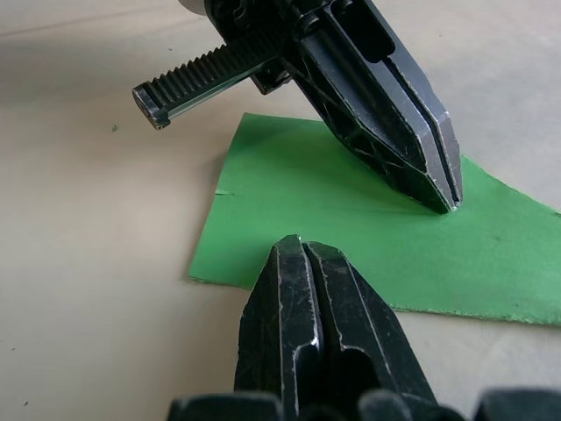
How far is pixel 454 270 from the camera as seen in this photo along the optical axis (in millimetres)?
100

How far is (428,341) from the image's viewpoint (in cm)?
9.1

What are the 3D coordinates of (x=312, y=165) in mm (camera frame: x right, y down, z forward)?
(12, -16, 129)

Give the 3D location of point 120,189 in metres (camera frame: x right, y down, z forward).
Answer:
(-0.061, -0.007, 0.130)

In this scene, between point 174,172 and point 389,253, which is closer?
point 389,253

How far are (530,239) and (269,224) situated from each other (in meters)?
0.08

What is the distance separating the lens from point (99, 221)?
0.403ft

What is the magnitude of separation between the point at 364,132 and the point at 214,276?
6.5 cm

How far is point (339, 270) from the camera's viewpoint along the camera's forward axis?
74 millimetres

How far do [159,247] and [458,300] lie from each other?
0.09 metres

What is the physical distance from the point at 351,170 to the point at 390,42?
0.04 meters

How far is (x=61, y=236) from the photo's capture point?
0.12 meters

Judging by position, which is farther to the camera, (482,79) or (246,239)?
(482,79)

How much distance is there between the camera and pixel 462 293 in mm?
96

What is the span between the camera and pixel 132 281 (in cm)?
10.7

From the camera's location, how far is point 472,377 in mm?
85

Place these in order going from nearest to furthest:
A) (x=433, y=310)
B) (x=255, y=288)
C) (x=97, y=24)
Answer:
(x=255, y=288)
(x=433, y=310)
(x=97, y=24)

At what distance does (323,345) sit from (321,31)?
9.4cm

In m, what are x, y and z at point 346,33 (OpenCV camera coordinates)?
(0.021, -0.055, 0.108)

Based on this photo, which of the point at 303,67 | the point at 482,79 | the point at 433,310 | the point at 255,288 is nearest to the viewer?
the point at 255,288

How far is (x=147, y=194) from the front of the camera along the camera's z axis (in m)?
0.13

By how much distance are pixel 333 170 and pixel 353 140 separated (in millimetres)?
14
